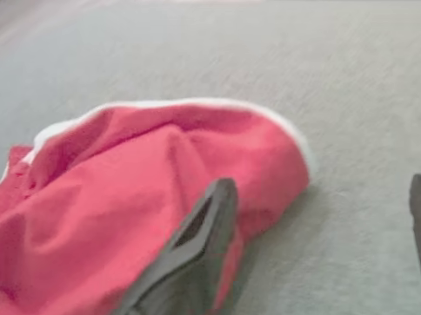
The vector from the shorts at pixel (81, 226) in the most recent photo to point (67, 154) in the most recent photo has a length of 0.05 metres.
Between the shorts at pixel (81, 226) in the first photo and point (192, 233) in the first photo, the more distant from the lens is the shorts at pixel (81, 226) in the first photo.
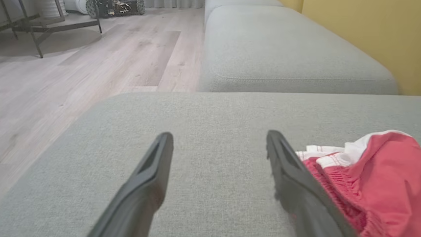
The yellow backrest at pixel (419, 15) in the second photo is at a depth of 0.62 metres.
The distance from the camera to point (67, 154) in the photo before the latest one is 0.21 metres.
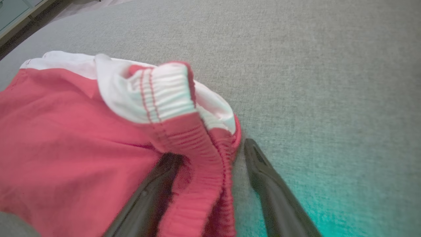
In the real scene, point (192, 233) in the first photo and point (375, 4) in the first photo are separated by 0.31 metres, point to point.
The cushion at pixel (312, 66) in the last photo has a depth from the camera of 0.11 metres.
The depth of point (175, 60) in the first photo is 0.36 metres.
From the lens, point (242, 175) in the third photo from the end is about 0.18 metres away.
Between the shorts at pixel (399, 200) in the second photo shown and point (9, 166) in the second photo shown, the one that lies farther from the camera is point (9, 166) in the second photo shown.
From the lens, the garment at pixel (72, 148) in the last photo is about 0.09 metres away.
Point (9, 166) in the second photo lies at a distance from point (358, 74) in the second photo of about 1.15 metres.
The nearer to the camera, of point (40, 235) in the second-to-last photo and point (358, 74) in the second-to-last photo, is point (40, 235) in the second-to-last photo.
